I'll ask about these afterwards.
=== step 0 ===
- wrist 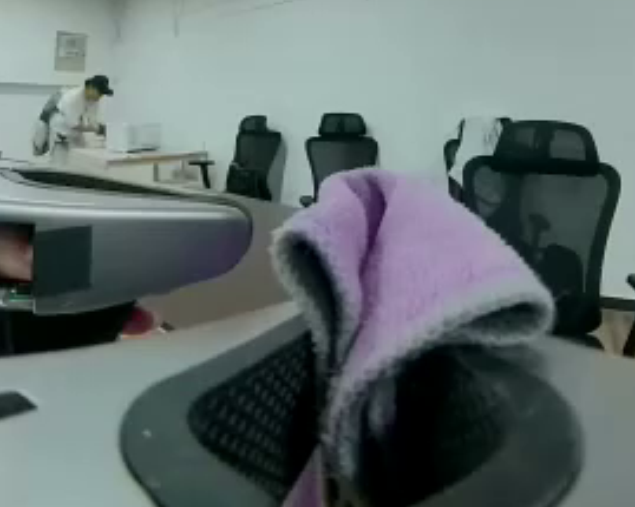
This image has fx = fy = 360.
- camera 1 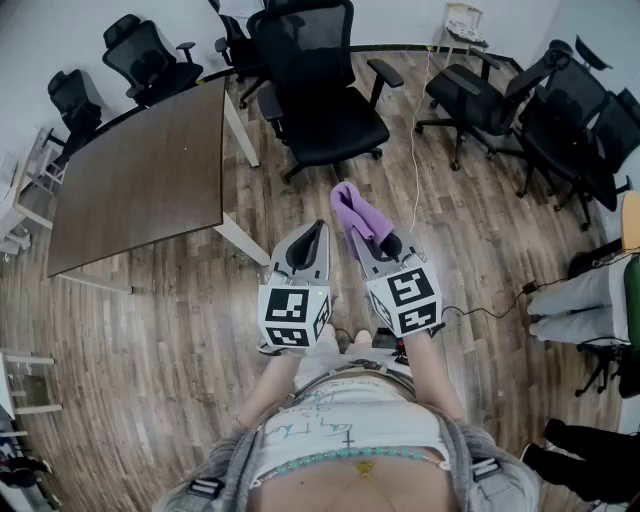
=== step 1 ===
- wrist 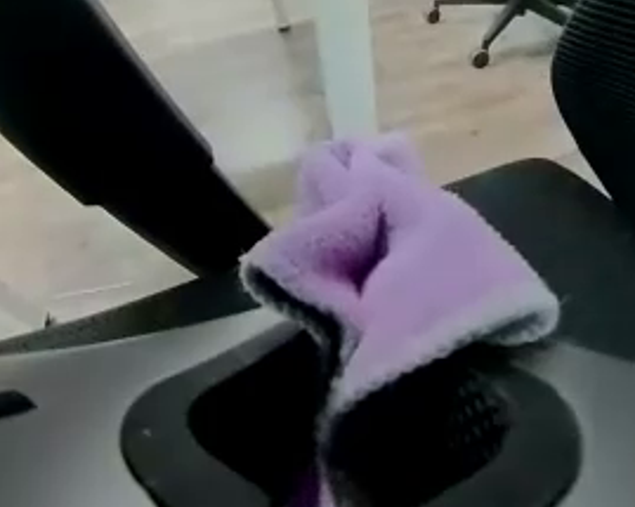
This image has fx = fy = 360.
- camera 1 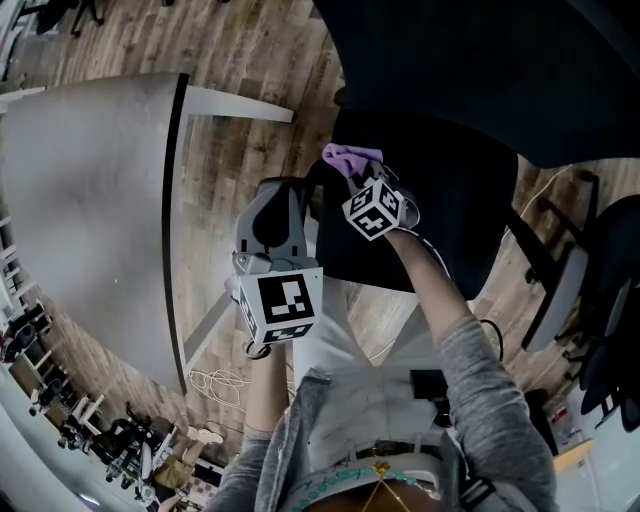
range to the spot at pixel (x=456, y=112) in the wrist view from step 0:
2.0 meters
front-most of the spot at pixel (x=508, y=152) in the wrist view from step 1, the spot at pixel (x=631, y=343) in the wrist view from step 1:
the spot at pixel (x=631, y=343) in the wrist view from step 1
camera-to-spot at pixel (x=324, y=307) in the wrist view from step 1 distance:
0.1 meters
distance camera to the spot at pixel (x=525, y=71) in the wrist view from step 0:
1.7 meters
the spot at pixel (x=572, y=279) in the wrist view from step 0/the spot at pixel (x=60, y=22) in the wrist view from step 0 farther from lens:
the spot at pixel (x=60, y=22) in the wrist view from step 0
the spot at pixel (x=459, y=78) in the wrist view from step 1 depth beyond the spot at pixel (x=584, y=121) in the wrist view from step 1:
0.8 meters
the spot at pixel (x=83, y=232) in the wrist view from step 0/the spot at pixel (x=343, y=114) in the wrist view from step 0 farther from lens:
the spot at pixel (x=343, y=114) in the wrist view from step 0
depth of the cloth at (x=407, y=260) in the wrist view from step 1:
0.1 meters
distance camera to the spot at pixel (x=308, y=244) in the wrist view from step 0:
0.1 meters
